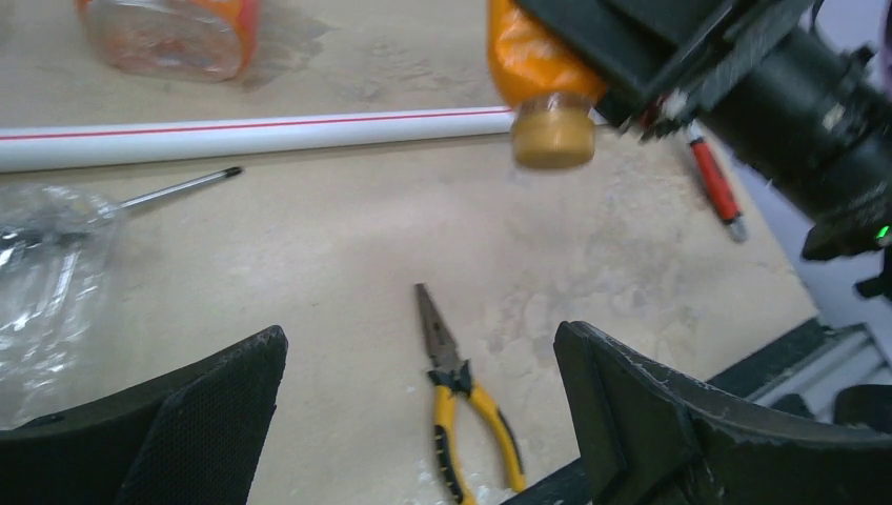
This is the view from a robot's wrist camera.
<question>To grab the orange plastic bottle at (549, 86), do I steer left or right?
Options: left | right</question>
<answer>right</answer>
<question>How far does the arm still need to advance before the fingertips are even with the yellow-handled pliers?
Options: 13.7cm | 3.8cm | 7.3cm</question>
<answer>7.3cm</answer>
<question>How far ahead, along the approach direction, is the orange plastic bottle at (549, 86) from the gripper fingers?
Options: 17.0cm | 11.0cm</question>
<answer>11.0cm</answer>
<question>Estimate the left/right move needed to align the gripper with the yellow-handled pliers.</question>
<answer>Right: 0.6cm.</answer>
